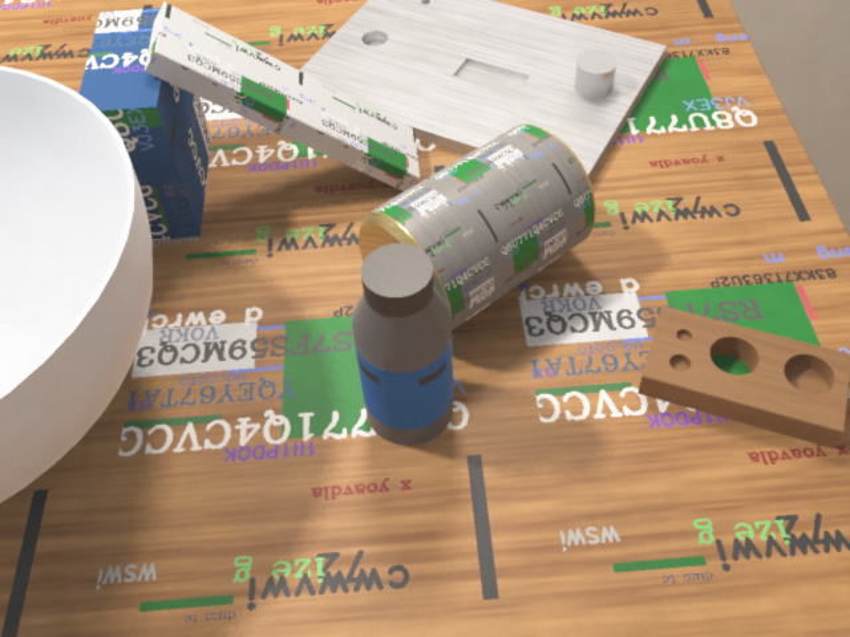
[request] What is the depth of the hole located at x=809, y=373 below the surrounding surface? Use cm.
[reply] 1.0 cm
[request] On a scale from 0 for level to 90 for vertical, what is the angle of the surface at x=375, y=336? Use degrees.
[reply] 66 degrees
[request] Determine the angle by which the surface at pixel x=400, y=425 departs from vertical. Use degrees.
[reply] 1 degree
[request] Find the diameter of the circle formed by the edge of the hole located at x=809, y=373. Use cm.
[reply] 2.4 cm
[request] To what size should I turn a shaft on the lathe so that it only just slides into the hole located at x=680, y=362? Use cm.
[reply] 1.1 cm
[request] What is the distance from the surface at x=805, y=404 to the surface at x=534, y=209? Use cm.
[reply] 16.1 cm
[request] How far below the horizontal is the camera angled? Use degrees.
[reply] 51 degrees
